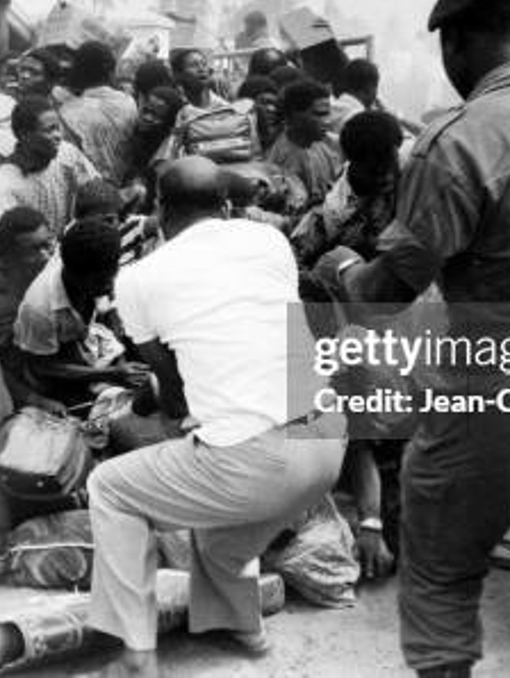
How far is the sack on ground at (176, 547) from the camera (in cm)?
388.3
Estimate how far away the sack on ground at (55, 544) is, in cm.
381.6
